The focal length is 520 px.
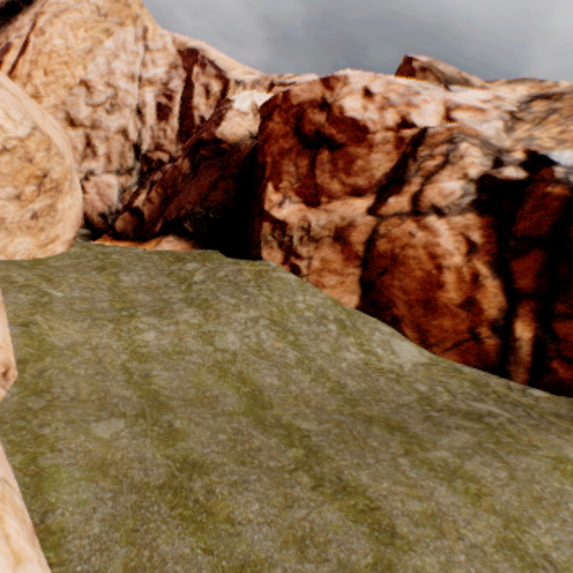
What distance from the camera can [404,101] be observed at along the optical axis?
2691 centimetres

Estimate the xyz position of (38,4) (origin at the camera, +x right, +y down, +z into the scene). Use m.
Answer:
(-32.21, -36.60, 63.84)

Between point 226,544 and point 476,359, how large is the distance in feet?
51.9

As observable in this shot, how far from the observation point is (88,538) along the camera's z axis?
869 centimetres

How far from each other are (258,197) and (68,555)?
2333 cm

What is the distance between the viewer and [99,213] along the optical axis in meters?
49.9

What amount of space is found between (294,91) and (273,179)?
4806 mm

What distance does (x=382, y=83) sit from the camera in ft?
89.2

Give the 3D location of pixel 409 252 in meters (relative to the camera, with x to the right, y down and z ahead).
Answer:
(5.19, -1.48, 23.49)

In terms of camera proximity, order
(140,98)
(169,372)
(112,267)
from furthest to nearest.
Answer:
(140,98) → (112,267) → (169,372)

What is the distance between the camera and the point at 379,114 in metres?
27.0

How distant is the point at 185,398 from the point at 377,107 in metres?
18.9

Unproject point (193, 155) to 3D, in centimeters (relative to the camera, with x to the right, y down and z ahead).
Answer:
(-650, -908, 3535)

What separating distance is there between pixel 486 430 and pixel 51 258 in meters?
20.3

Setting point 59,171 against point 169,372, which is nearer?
point 169,372

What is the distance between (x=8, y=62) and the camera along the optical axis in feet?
184

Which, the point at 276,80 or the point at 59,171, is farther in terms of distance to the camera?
the point at 276,80

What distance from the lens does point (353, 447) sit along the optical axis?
13.5 metres

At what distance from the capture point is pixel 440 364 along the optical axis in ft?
72.3

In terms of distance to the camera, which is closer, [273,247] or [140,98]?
[273,247]

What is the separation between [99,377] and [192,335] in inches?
188

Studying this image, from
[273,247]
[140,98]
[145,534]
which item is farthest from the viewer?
[140,98]

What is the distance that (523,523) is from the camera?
1205 centimetres
